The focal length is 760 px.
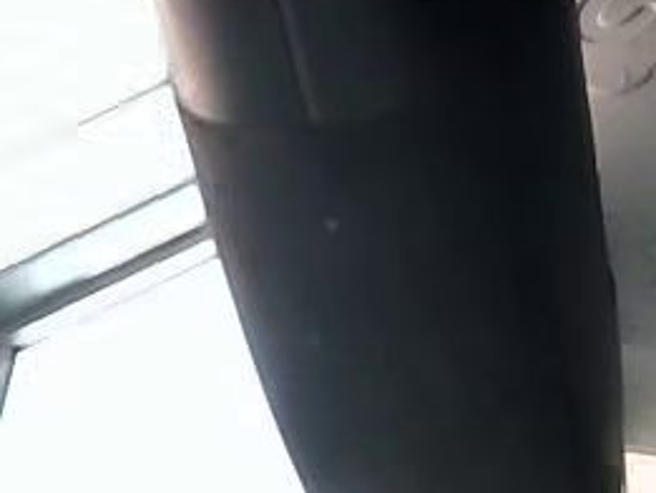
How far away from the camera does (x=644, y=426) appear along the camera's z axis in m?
0.077

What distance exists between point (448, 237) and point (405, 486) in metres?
0.027

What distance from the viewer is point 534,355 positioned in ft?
0.195

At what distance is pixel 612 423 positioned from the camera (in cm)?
6.8

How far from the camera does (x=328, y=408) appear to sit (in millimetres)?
66

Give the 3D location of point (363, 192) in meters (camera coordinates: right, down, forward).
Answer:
(0.003, -0.004, 0.054)

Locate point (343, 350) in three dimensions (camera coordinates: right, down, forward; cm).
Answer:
(0.1, 0.8, 6.2)

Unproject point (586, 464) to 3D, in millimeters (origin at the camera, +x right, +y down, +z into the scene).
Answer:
(23, 19, 67)

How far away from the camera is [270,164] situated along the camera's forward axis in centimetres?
5.4

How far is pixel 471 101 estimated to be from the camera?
0.049 metres

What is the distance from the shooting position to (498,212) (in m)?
0.053

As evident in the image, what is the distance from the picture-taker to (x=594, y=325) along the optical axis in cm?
6.1

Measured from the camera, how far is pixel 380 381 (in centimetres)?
6.3
